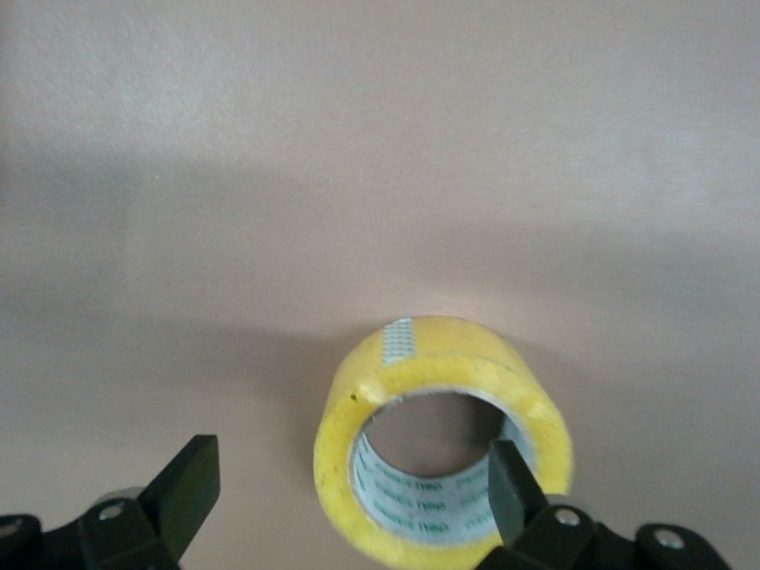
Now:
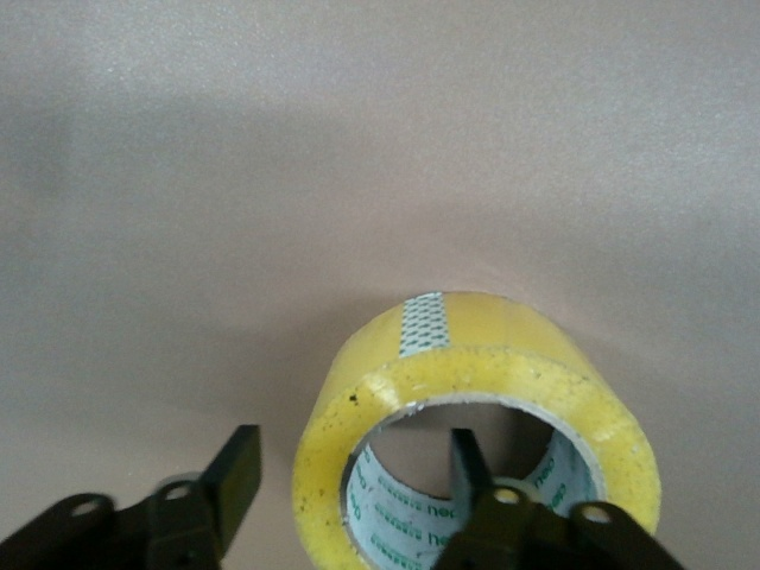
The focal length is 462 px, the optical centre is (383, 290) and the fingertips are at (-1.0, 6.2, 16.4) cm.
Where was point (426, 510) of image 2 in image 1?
[415, 486]
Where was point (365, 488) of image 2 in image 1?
[366, 469]
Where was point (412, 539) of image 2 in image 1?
[405, 506]
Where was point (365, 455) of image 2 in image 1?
[364, 445]
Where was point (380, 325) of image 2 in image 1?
[368, 345]
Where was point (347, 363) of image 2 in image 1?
[346, 373]
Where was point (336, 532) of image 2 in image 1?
[348, 498]
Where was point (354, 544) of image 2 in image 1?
[362, 506]
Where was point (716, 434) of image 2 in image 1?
[622, 405]
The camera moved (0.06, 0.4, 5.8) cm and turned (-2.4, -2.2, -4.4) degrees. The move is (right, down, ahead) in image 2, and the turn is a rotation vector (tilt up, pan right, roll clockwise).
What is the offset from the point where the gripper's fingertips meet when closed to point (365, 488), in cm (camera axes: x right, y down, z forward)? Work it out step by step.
In image 1: (366, 469)
Lens distortion: small
With the camera's turn undone = (366, 469) rotated by (2.4, 2.2, 4.4) degrees = (371, 446)
Shift in y = 446 - 488 = -42 px
Pixels from centre = 446 - 290 = 156 px
Depth = (focal length × move down - pixels from centre × move ahead) / shift = (462 × 0.4 - 156 × 5.8) / (-42) = (184.8 - 904.8) / (-42) = -720 / (-42) = 17.1 cm
Right of the camera = (x - centre x) × depth / focal length = (365 - 383) × 17.1 / 462 = -0.7 cm
Down from the camera = (y - centre y) × depth / focal length = (488 - 290) × 17.1 / 462 = 7.3 cm
From the fingertips = (right, down, depth) - fingertips = (-0.7, 7.3, 17.1) - (-1.0, 6.2, 16.4) = (0.3, 1.1, 0.7) cm
Between the fingers? maybe
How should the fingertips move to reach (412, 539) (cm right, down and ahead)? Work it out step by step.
In image 1: (405, 506)
Lens distortion: small
With the camera's turn undone = (405, 506) rotated by (2.4, 2.2, 4.4) degrees = (407, 485)
Shift in y = 485 - 539 = -54 px
Pixels from centre = 485 - 290 = 195 px
Depth = (focal length × move down - pixels from centre × move ahead) / shift = (462 × 0.4 - 195 × 5.8) / (-54) = (184.8 - 1131) / (-54) = -946.2 / (-54) = 17.5 cm
Right of the camera = (x - centre x) × depth / focal length = (412 - 383) × 17.5 / 462 = 1.1 cm
Down from the camera = (y - centre y) × depth / focal length = (539 - 290) × 17.5 / 462 = 9.4 cm
From the fingertips = (right, down, depth) - fingertips = (1.1, 9.4, 17.5) - (-1.0, 6.2, 16.4) = (2.1, 3.2, 1.1) cm
Between the fingers? no
